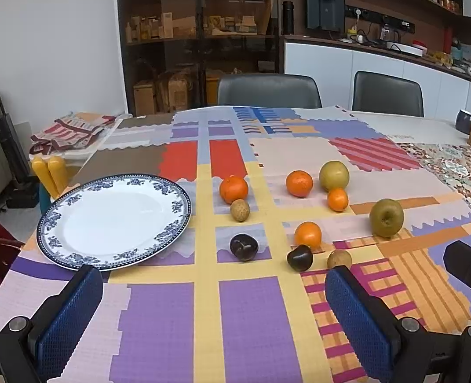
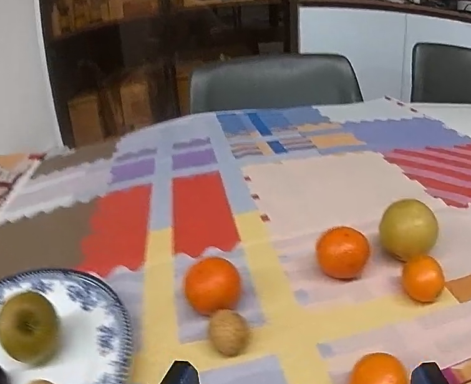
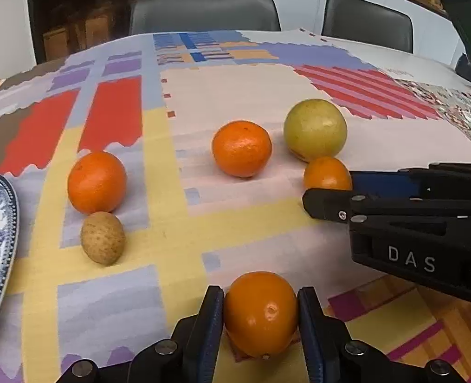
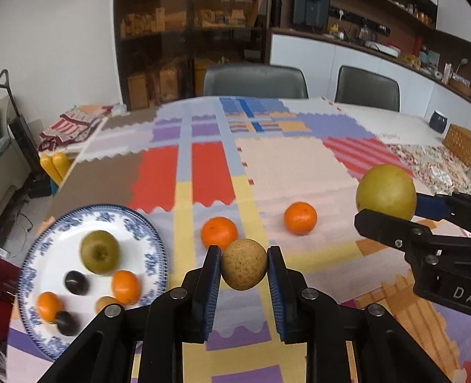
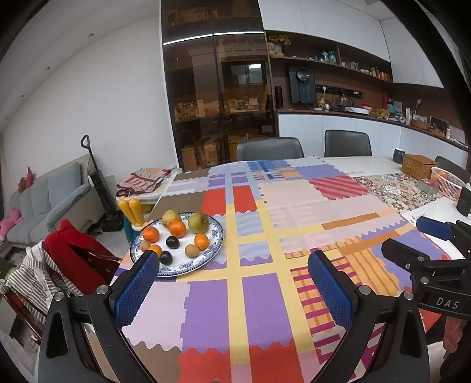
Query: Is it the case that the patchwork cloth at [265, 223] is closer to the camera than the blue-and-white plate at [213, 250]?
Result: no
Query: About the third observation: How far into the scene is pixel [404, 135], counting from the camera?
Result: Seen from the camera, pixel [404, 135] lies at a depth of 10.8 inches.
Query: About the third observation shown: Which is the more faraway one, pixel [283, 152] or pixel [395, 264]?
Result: Measured from the camera, the farther of pixel [283, 152] and pixel [395, 264] is pixel [283, 152].
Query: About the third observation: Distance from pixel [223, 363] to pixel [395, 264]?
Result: The straight-line distance between pixel [395, 264] and pixel [223, 363] is 3.3 inches.
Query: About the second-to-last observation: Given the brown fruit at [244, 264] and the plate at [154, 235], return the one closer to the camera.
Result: Weighing the brown fruit at [244, 264] against the plate at [154, 235] for camera distance, the nearer is the brown fruit.
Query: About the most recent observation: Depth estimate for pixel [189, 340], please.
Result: Measured from the camera, pixel [189, 340] is 7.6 inches away.
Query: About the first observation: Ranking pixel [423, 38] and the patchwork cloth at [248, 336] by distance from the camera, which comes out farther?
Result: Of pixel [423, 38] and the patchwork cloth at [248, 336], the camera is farther from pixel [423, 38].
